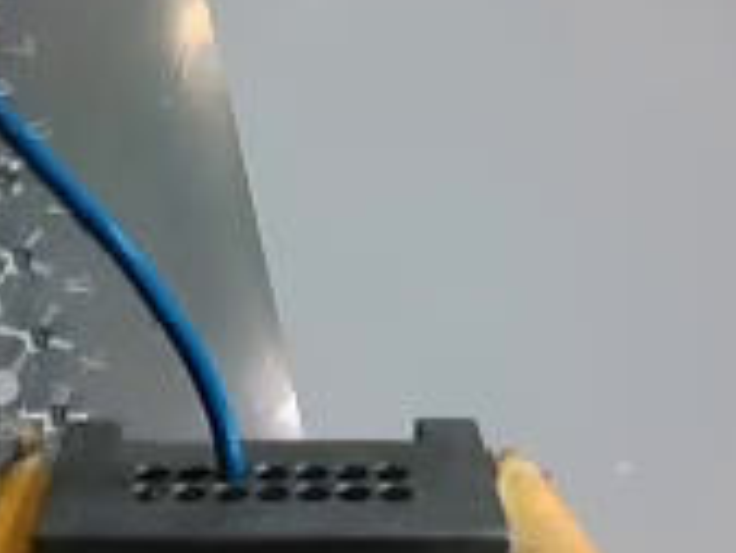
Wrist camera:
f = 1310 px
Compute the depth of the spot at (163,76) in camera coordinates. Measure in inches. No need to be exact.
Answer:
13 in, roughly.
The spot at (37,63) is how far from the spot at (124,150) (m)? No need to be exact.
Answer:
approx 0.03 m
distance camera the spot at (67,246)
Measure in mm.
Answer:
Around 320 mm.
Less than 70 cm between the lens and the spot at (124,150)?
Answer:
Yes
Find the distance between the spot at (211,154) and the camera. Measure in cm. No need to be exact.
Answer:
It's roughly 33 cm from the lens.
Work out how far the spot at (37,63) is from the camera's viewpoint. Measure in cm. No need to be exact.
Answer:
The spot at (37,63) sits about 32 cm away.
